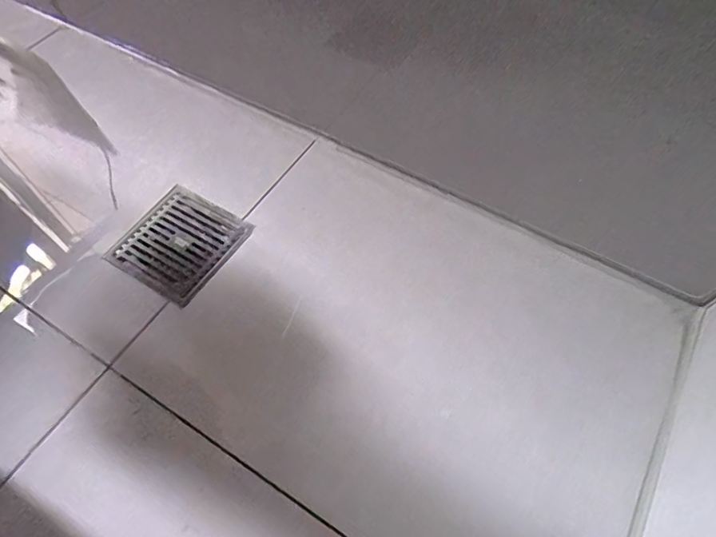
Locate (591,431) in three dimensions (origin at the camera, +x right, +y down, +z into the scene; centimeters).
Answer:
(18.7, 13.1, 37.8)

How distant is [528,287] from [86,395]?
377mm

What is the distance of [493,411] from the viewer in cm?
37.7

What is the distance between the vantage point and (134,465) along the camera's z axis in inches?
13.74

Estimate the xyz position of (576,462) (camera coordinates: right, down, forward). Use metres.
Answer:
(0.169, 0.150, 0.366)

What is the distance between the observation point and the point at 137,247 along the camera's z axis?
0.446 meters

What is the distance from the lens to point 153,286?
1.390 feet

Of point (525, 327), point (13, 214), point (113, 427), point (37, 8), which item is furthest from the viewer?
point (37, 8)

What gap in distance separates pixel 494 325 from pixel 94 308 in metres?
0.345

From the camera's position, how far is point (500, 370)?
1.275 feet

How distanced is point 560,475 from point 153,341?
0.341 metres

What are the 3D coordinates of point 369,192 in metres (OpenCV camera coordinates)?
(0.012, -0.076, 0.471)

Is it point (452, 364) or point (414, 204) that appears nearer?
point (452, 364)

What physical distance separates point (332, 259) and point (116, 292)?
194 mm

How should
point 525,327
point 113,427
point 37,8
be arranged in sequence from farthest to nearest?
point 37,8, point 525,327, point 113,427

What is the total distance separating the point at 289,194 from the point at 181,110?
19.2 cm

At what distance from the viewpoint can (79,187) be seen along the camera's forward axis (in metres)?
0.478

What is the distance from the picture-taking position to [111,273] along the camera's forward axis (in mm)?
430

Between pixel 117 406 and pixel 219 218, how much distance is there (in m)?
0.187

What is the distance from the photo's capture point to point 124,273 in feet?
1.412

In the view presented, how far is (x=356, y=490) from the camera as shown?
1.115 feet

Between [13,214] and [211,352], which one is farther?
[13,214]

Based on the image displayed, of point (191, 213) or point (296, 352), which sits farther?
point (191, 213)
